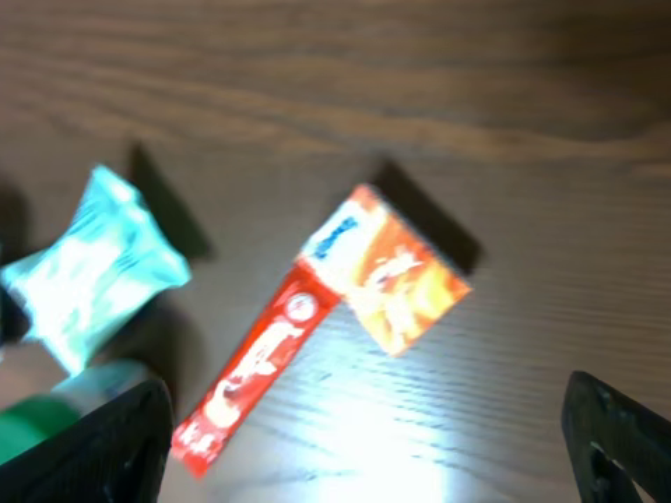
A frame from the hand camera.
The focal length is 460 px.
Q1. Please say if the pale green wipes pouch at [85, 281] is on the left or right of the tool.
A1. left

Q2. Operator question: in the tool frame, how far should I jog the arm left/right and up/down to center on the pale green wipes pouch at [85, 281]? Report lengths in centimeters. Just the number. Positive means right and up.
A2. -16.0, -5.5

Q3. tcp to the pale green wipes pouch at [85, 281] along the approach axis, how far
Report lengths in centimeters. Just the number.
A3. 15.8

